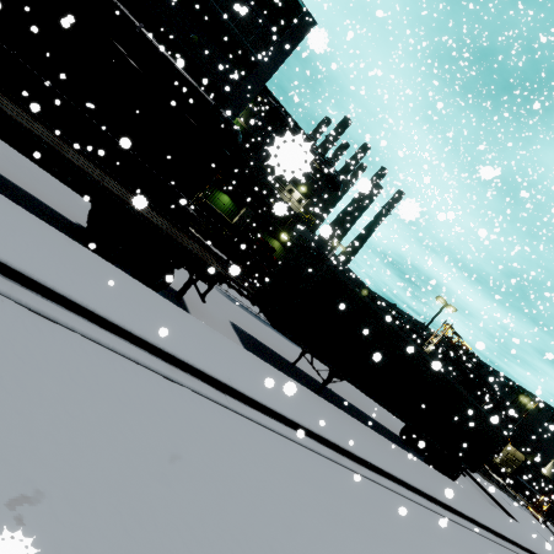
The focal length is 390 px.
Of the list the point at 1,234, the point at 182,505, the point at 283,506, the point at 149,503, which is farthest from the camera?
the point at 1,234

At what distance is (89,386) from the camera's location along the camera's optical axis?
16.1ft

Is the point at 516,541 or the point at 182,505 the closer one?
the point at 182,505

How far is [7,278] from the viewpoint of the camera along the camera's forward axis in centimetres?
561

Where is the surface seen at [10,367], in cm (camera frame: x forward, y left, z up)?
(425, 278, -97)

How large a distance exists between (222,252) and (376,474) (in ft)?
84.1

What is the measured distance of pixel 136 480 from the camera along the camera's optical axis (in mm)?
4064

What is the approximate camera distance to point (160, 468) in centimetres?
449

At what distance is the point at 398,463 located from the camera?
1237cm

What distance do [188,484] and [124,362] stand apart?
7.30 feet

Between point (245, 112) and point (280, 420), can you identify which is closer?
point (280, 420)

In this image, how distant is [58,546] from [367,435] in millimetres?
11304

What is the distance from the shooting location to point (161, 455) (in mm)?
4698

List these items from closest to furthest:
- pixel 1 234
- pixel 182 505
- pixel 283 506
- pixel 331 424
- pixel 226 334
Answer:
1. pixel 182 505
2. pixel 283 506
3. pixel 1 234
4. pixel 331 424
5. pixel 226 334

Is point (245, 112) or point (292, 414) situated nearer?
point (292, 414)

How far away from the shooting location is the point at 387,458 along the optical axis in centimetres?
1184

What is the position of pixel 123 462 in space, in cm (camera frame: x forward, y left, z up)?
(416, 161, -197)

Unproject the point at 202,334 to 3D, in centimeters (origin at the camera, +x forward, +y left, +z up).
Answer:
(913, 171, -136)

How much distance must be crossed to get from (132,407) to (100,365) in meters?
0.80

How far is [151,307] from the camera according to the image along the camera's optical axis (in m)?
8.23

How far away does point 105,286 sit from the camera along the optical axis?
7.41 metres

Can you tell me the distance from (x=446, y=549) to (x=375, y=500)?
2638mm

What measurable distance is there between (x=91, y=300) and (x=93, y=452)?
115 inches
